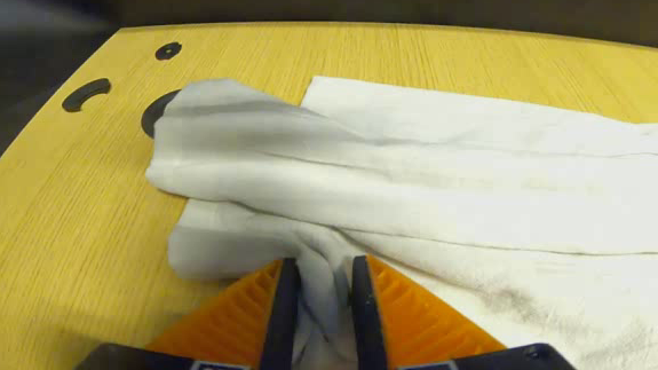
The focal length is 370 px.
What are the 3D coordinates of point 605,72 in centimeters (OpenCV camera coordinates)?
(23.6, -9.2, 23.1)

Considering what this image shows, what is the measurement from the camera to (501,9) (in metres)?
0.229

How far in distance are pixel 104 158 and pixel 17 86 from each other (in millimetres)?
196

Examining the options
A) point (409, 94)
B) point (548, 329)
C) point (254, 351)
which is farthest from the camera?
point (409, 94)

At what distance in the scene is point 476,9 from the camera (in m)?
0.233

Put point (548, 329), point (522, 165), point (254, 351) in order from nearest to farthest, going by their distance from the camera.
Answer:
point (254, 351)
point (548, 329)
point (522, 165)

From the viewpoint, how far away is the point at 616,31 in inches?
9.09

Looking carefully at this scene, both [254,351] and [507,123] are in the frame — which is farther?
[507,123]

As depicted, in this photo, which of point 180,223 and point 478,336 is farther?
point 180,223

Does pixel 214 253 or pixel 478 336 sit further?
pixel 214 253

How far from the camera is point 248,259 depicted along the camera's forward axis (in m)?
0.153

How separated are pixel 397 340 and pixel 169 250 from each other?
0.378 ft

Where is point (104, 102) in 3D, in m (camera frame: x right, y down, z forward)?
(-0.173, -0.063, 0.237)

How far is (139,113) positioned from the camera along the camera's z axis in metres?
0.230

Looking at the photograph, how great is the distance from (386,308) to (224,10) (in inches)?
10.58

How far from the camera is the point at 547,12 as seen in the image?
22.3cm

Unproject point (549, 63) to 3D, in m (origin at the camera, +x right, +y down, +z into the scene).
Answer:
(0.177, -0.100, 0.238)

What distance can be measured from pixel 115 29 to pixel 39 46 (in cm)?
8.4

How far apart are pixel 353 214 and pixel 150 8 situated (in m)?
0.257

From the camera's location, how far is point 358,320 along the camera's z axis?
108 millimetres

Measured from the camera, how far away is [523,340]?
12.9 centimetres

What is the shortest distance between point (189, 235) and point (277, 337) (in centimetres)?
8.9

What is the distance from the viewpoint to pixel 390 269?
139mm
